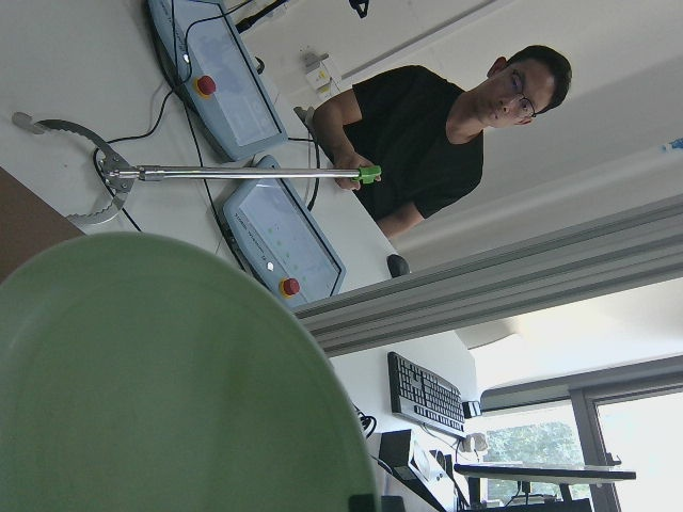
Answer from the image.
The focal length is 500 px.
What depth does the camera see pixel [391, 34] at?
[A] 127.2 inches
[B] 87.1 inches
[B]
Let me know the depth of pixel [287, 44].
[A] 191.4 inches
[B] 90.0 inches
[B]
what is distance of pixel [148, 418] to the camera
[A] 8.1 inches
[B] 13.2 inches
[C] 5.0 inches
[A]
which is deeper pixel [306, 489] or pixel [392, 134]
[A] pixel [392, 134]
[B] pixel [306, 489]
[A]
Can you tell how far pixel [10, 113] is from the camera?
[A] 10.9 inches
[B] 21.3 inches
[B]
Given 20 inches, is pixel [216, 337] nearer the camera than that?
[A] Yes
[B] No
[A]
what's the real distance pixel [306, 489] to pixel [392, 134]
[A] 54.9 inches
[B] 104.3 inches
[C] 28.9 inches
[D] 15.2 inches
[A]
